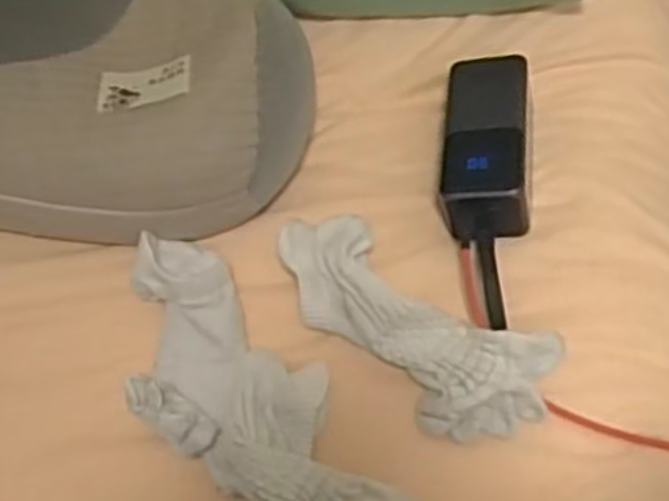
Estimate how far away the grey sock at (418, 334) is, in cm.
53.4
